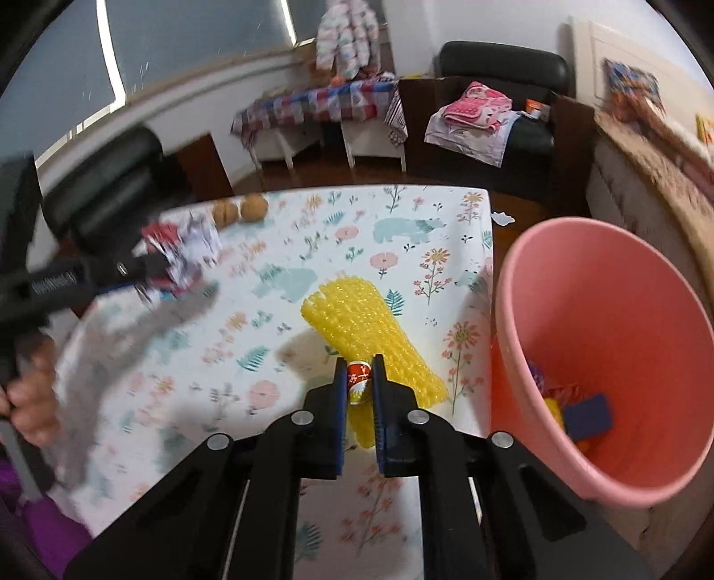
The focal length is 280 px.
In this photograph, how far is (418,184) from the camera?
4.301ft

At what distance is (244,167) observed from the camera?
1.899m

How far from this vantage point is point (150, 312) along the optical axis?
0.800 feet

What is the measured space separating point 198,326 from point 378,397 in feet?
0.649

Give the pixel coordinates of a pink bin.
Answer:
[602, 352]

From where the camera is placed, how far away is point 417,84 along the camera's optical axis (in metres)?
0.964

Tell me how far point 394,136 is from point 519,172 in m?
0.641

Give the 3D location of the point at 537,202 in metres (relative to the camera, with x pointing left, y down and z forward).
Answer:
(-0.844, -0.431, 1.041)

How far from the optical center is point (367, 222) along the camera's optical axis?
0.884 ft

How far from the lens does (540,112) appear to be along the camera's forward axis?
90.6cm

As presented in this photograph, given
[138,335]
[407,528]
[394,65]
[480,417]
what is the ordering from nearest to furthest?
[407,528] < [480,417] < [138,335] < [394,65]

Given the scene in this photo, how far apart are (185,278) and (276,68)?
2.470m

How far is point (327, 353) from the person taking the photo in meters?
0.180

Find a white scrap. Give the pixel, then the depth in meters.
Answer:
(503, 217), 1.008 meters

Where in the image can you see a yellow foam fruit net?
(370, 338)

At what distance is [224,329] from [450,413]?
18.3cm

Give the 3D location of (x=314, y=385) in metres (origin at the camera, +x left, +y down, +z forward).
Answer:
(0.028, 0.057, 0.166)

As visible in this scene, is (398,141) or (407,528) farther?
(398,141)

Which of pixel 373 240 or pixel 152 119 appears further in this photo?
pixel 152 119

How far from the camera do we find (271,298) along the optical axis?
22.5cm
